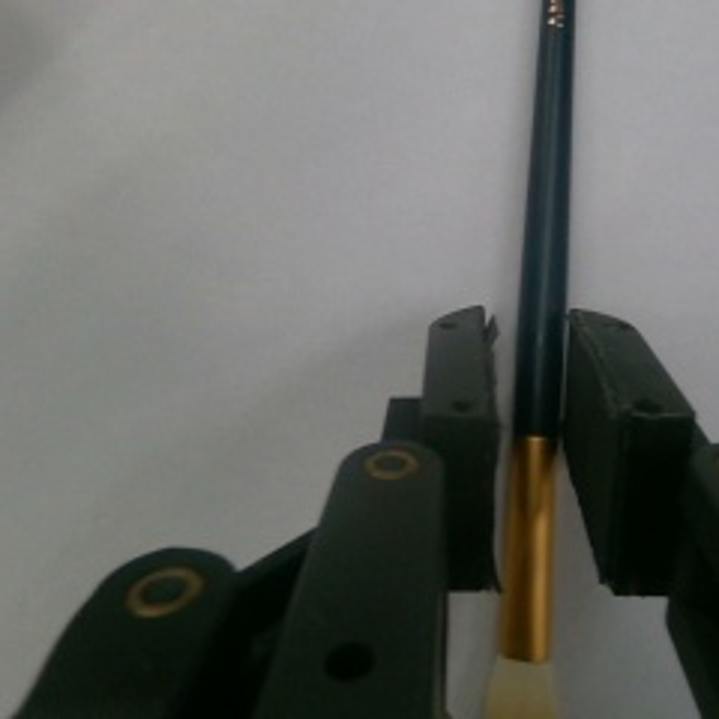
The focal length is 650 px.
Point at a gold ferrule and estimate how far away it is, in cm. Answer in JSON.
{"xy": [528, 501], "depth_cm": 9.4}
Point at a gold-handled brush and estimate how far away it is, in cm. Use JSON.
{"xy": [537, 417], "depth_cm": 9.6}
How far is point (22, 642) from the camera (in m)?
0.105
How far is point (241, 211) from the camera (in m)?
0.115
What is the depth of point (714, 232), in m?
0.116
